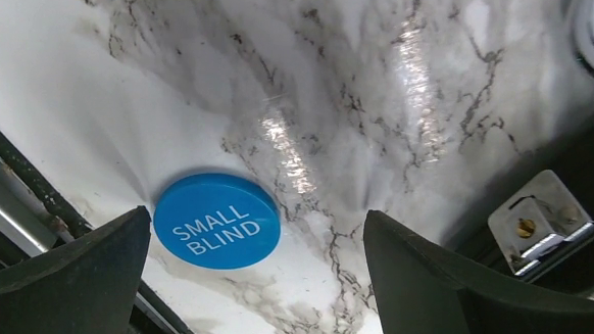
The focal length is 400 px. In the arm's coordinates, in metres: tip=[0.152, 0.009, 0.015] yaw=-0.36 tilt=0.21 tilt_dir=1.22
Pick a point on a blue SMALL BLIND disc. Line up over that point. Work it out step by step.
Blue SMALL BLIND disc: pixel (216, 221)
Spot straight below the gripper: (256, 214)
Error right in the picture ≈ -0.016 m
Error up in the picture ≈ -0.004 m
Picture right, in the arm's axes = (cos(yaw), sin(yaw)) = (cos(-0.36), sin(-0.36)) = (0.936, -0.352)
Picture up, in the arm's axes = (-sin(yaw), cos(yaw)) = (0.352, 0.936)
Move = error right × picture right + error up × picture up = -0.016 × (0.936, -0.352) + (-0.004) × (0.352, 0.936) = (-0.016, 0.002) m
Goal = tip + move = (0.152, 0.009) + (-0.016, 0.002) = (0.136, 0.011) m
Distance to move = √((-0.016)² + 0.002²) = 0.016 m
Already lined up (within 0.02 m)? 0.016 < 0.02, so yes
